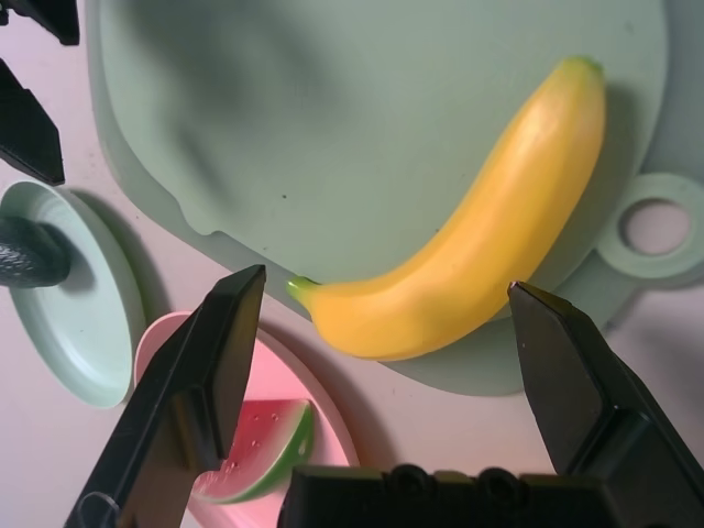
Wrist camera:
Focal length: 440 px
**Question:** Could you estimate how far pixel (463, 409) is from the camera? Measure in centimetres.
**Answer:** ~20.6 centimetres

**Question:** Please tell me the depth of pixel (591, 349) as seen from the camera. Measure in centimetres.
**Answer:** ~8.9 centimetres

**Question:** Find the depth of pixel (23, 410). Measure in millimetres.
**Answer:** ~516 millimetres

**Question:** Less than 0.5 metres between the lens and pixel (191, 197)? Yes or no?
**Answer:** Yes

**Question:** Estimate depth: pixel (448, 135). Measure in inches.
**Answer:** ~7.0 inches

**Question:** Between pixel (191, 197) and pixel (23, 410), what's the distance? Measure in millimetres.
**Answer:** ~437 millimetres

